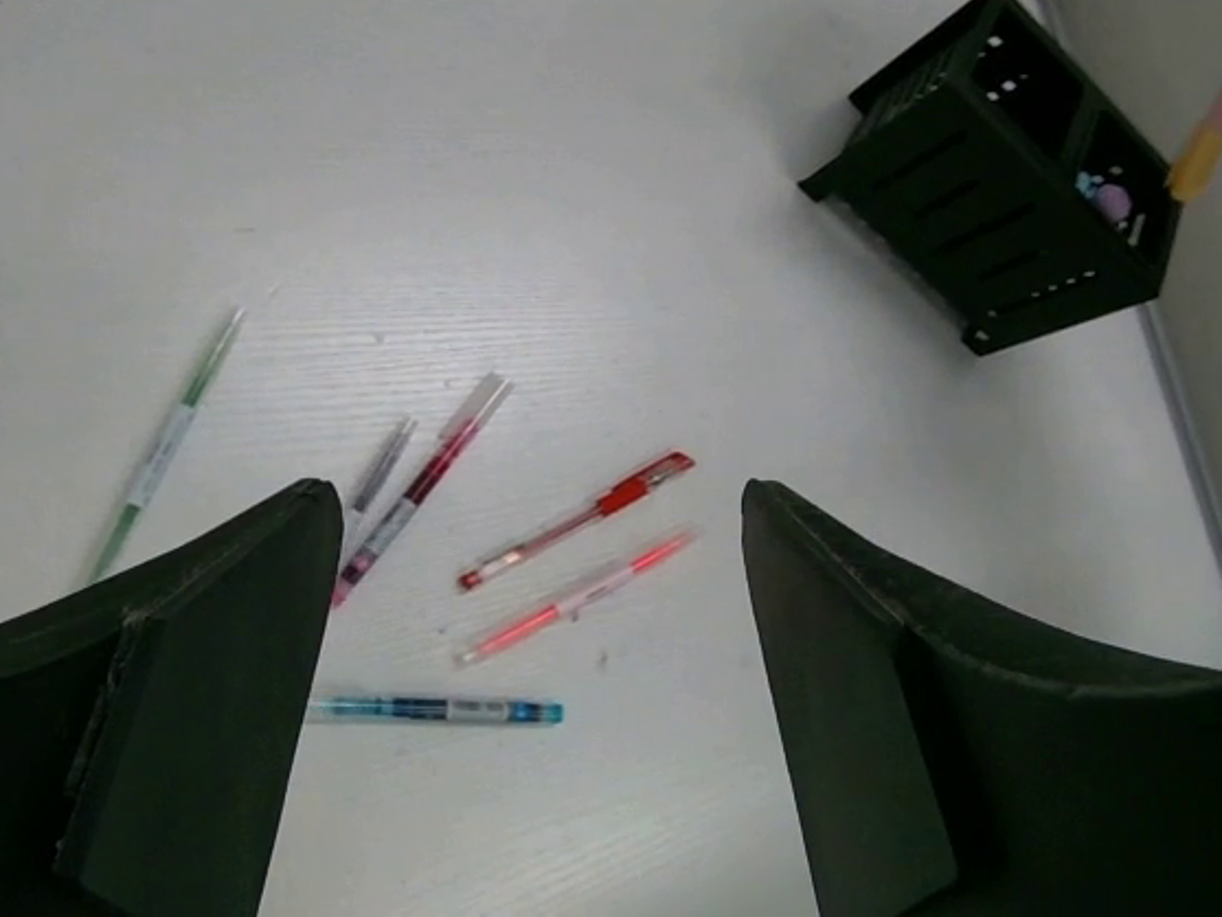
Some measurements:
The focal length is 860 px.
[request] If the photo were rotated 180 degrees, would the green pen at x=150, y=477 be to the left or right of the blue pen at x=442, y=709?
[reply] right
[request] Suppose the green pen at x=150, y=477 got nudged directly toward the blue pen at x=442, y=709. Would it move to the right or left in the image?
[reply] right
